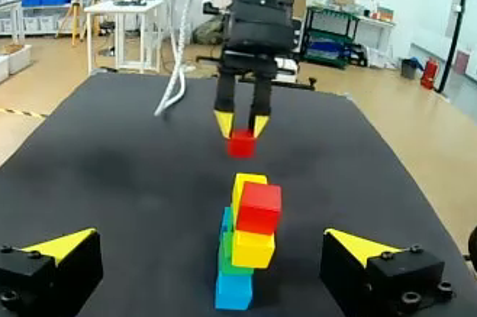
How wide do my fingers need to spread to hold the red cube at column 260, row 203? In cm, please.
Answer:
Approximately 3.1 centimetres.
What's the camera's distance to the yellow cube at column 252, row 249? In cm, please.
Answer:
Approximately 22.6 centimetres.
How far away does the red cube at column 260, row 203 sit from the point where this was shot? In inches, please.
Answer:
Approximately 8.7 inches.
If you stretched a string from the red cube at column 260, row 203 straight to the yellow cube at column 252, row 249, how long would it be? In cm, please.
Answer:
Approximately 4.0 centimetres.
